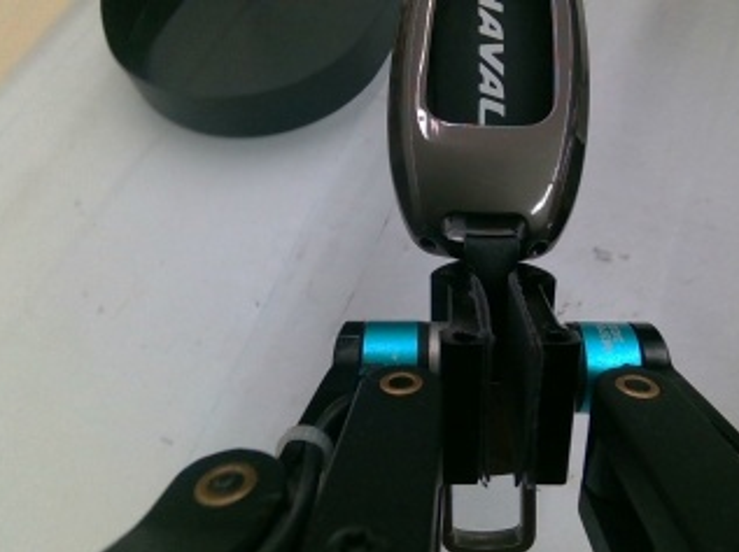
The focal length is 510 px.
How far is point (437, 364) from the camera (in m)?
0.077
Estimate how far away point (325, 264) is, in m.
0.231
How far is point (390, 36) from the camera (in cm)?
27.2
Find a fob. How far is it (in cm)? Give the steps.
Position in the image: (488, 119)
Edges: (390, 129), (586, 129)
Span in pixels = 586 - 390 = 196 px
True span ~ 3.6 cm
Depth = focal length * true span / span in pixels = 510 * 3.6 / 196 = 9.4 cm
